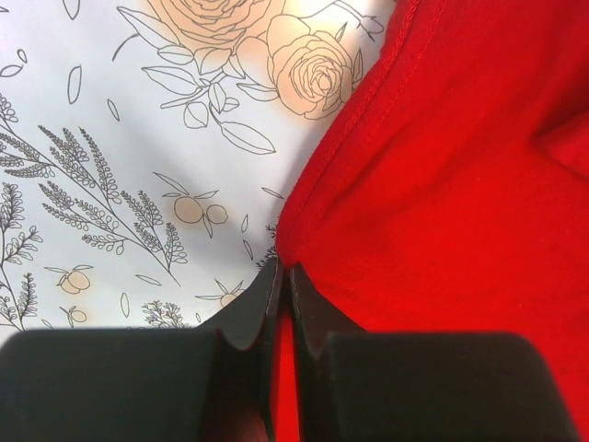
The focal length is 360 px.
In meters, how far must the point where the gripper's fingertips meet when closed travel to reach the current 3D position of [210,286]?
0.034

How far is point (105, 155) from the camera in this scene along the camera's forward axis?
0.420 ft

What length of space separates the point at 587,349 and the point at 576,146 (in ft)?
0.380

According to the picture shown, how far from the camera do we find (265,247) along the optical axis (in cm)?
14.7

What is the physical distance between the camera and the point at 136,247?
146 millimetres

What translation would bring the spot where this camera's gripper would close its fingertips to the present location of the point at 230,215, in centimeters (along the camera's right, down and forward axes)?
(-2.1, -2.2, -0.9)

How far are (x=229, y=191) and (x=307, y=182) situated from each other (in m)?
0.030

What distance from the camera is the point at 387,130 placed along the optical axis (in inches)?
4.77

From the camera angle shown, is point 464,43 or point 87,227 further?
point 87,227

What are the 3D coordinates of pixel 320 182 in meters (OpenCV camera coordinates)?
(0.012, -0.015, 0.129)

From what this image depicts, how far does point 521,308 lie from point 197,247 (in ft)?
0.491

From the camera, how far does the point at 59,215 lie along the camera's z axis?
13.8cm

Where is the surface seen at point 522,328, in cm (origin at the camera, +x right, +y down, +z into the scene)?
(11.3, 5.0, 17.2)

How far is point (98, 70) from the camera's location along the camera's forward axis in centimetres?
11.5

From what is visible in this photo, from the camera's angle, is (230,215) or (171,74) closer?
(171,74)

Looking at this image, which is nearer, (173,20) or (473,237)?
(173,20)

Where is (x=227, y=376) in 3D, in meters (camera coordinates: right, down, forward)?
(-0.006, 0.016, 0.039)

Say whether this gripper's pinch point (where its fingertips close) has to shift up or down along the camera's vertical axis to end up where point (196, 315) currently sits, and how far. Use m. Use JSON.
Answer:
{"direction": "down", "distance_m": 0.023}

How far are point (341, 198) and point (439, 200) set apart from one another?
3.8cm

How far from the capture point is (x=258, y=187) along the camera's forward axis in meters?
0.135

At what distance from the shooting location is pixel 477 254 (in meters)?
0.150

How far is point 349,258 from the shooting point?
14.9cm

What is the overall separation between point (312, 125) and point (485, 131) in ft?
0.199

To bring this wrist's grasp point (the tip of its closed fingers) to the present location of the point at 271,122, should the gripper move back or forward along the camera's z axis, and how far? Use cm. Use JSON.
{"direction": "back", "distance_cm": 2.5}

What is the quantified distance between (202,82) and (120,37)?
28 millimetres
